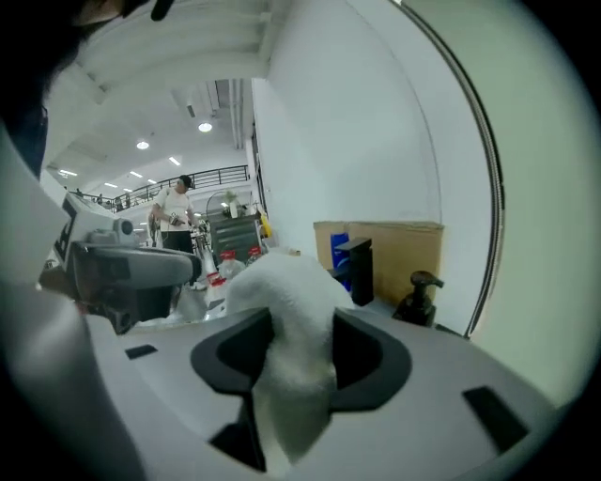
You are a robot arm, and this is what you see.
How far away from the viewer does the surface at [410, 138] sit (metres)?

Approx. 0.232 m.

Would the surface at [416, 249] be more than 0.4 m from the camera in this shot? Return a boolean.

False

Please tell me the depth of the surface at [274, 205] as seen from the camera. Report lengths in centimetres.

Approx. 174.9 cm.

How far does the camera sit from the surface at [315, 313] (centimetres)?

Approx. 9.1 cm.

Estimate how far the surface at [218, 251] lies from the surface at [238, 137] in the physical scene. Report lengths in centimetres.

Approx. 589.0 cm.

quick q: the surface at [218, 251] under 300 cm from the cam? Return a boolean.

True

